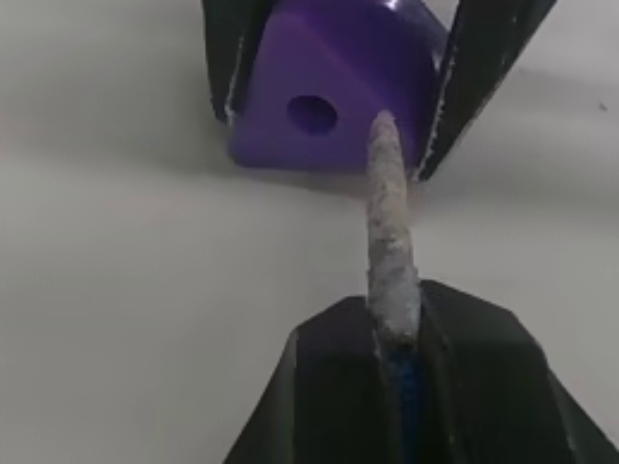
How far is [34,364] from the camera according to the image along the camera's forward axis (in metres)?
0.111

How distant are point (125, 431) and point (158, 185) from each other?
4.5 cm

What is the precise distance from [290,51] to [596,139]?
6.1cm

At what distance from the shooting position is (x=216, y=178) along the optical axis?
14.1cm

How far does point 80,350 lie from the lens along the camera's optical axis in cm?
11.3

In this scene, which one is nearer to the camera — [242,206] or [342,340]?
[342,340]

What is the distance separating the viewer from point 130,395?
0.108 meters

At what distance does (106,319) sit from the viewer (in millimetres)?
117

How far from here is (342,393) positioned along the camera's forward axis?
2.85 inches

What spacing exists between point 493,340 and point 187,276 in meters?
0.055

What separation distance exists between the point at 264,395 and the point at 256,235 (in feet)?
0.188

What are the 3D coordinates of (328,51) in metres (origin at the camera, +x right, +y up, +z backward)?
(0.003, 0.025, -0.129)

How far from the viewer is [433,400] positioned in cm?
7.5

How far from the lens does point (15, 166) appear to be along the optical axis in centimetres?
13.9

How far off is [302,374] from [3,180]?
0.078 metres

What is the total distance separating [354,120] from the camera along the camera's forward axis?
0.135 meters

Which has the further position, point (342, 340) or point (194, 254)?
point (194, 254)

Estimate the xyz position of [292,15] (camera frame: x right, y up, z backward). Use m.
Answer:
(-0.002, 0.029, -0.128)

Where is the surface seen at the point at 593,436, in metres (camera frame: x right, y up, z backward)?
(0.022, -0.016, -0.071)

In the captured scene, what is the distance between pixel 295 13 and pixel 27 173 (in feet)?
0.149
